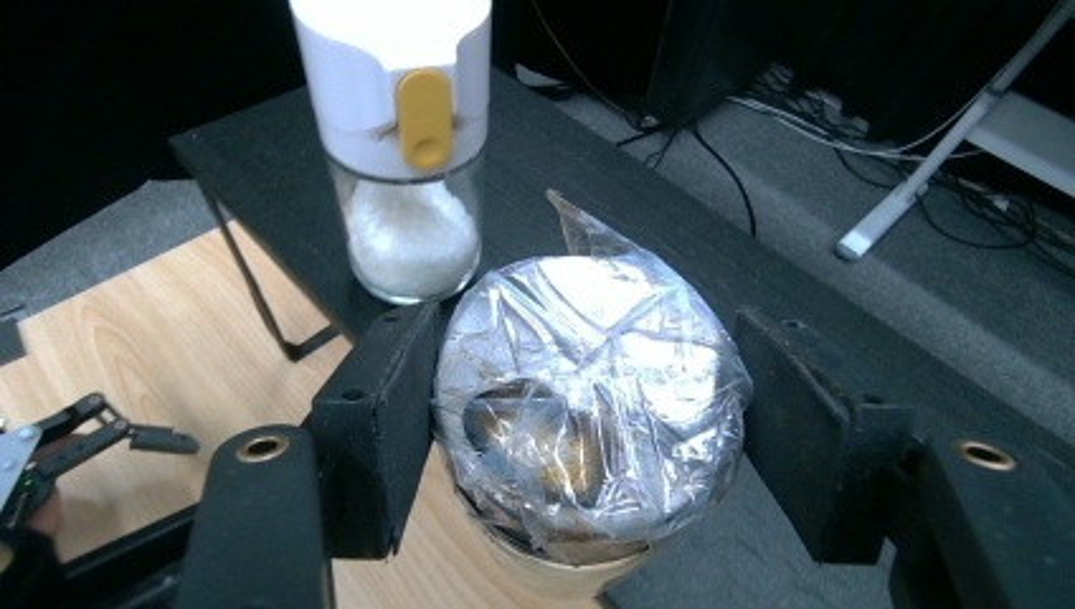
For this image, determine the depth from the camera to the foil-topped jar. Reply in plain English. 7.9 centimetres or so.
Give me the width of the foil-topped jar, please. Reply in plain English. My estimate is 5.0 centimetres.
